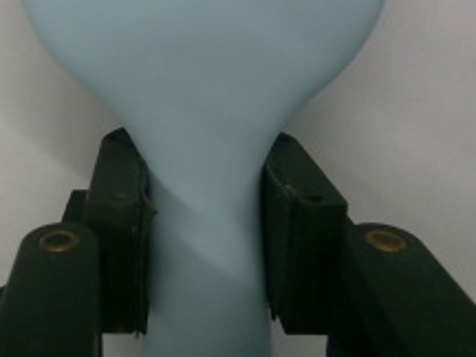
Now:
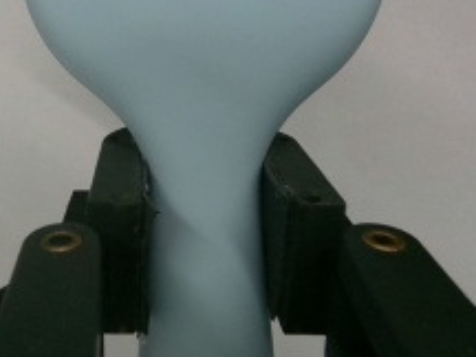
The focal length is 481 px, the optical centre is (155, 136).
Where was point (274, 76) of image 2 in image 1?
moved
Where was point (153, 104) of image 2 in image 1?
moved
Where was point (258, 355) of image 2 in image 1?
on the gripper
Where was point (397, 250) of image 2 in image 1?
on the gripper
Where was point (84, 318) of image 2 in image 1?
on the gripper
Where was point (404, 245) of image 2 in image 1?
on the gripper
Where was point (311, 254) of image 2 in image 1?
on the gripper
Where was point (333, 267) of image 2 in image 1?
on the gripper
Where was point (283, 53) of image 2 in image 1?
moved
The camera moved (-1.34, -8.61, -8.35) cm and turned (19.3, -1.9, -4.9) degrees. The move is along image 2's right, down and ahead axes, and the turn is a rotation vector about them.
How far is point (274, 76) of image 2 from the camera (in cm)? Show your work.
Match in image 1: it moved, so can't triangulate
Estimated depth ≈ 7.8 cm
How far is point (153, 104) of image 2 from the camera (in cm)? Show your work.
Match in image 1: it moved, so can't triangulate
Estimated depth ≈ 7.9 cm
